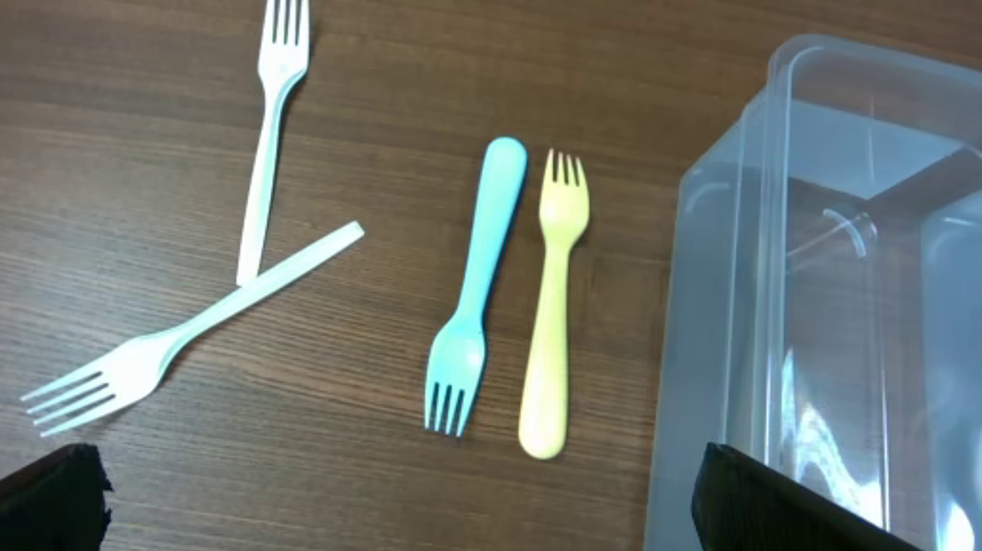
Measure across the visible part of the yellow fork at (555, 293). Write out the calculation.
Physical size ≈ 15.8 cm
Edge pixels: (540, 458), (569, 156)
Apparent size = √((569 - 540)² + (458 - 156)²) = 303 px
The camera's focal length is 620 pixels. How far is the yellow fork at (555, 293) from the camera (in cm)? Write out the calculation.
Depth = focal length · physical size / apparent size = 620 · 15.8 / 303 = 32.3 cm
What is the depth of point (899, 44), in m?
0.384
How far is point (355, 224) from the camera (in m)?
0.316
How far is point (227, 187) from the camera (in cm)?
31.7
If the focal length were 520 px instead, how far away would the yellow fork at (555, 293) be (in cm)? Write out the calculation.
Depth = focal length · physical size / apparent size = 520 · 15.8 / 303 = 27.1 cm
